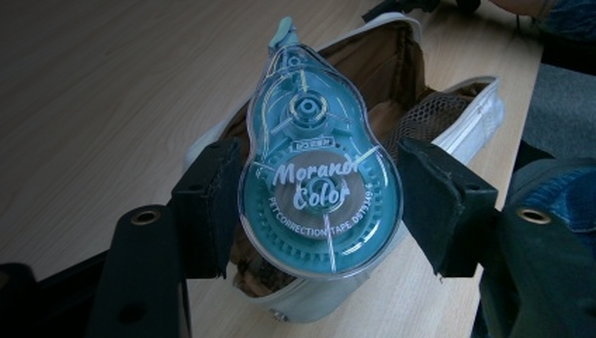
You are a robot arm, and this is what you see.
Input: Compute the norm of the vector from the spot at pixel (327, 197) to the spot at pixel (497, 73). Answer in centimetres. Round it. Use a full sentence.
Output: The spot at pixel (327, 197) and the spot at pixel (497, 73) sit about 35cm from each other.
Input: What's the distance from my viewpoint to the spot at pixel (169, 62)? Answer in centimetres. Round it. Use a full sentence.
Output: The spot at pixel (169, 62) has a depth from the camera of 33cm.
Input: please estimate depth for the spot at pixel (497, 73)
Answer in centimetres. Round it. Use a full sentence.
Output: Measured from the camera, the spot at pixel (497, 73) is 34cm away.
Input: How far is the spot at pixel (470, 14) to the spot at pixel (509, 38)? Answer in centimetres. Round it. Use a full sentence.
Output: The 3D distance between the spot at pixel (470, 14) and the spot at pixel (509, 38) comes to 6cm.
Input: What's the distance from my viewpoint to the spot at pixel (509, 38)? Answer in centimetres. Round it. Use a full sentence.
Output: Seen from the camera, the spot at pixel (509, 38) lies at a depth of 37cm.
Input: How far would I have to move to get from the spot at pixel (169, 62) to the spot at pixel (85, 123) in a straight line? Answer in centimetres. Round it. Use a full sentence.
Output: The actual distance between the spot at pixel (169, 62) and the spot at pixel (85, 123) is close to 10cm.
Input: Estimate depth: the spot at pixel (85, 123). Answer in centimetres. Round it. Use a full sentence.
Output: The camera sees the spot at pixel (85, 123) at a depth of 28cm.
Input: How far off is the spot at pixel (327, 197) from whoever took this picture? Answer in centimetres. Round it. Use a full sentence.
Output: The camera sees the spot at pixel (327, 197) at a depth of 9cm.
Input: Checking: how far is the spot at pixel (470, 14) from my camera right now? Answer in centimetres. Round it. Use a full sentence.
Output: The camera's distance to the spot at pixel (470, 14) comes out to 39cm.
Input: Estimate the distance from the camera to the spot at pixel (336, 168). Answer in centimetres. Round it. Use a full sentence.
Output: From the lens, the spot at pixel (336, 168) is about 9cm away.
